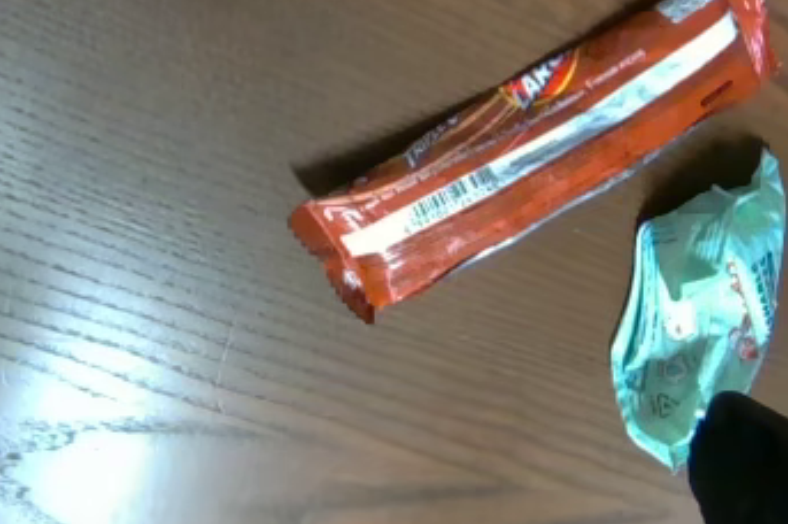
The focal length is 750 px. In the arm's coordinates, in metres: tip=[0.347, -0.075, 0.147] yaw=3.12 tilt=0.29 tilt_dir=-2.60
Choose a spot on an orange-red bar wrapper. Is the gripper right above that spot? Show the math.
Orange-red bar wrapper: at (566, 129)
Going straight down, the gripper lands at: (211, 132)
Offset right in the image ≈ 0.113 m
Offset up in the image ≈ 0.001 m
Image right, in the arm's axes = (cos(yaw), sin(yaw)) = (cos(3.12), sin(3.12)) = (-1.000, 0.022)
Image up, in the arm's axes = (-sin(yaw), cos(yaw)) = (-0.022, -1.000)
Move = offset right × image right + offset up × image up = 0.113 × (-1.000, 0.022) + 0.001 × (-0.022, -1.000) = (-0.113, 0.001) m
New position = tip + move = (0.347, -0.075) + (-0.113, 0.001) = (0.234, -0.074) m
Distance to move = √((-0.113)² + 0.001²) = 0.113 m
Lined up (within 0.02 m)? 0.113 ≥ 0.02, so no
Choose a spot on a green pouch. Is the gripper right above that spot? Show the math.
Green pouch: at (688, 350)
Going straight down, the gripper lands at: (211, 132)
Offset right in the image ≈ 0.173 m
Offset up in the image ≈ -0.086 m
Image right, in the arm's axes = (cos(yaw), sin(yaw)) = (cos(3.12), sin(3.12)) = (-1.000, 0.022)
Image up, in the arm's axes = (-sin(yaw), cos(yaw)) = (-0.022, -1.000)
Move = offset right × image right + offset up × image up = 0.173 × (-1.000, 0.022) + (-0.086) × (-0.022, -1.000) = (-0.171, 0.090) m
New position = tip + move = (0.347, -0.075) + (-0.171, 0.090) = (0.176, 0.015) m
Distance to move = √((-0.171)² + 0.090²) = 0.193 m
Lined up (within 0.02 m)? 0.193 ≥ 0.02, so no
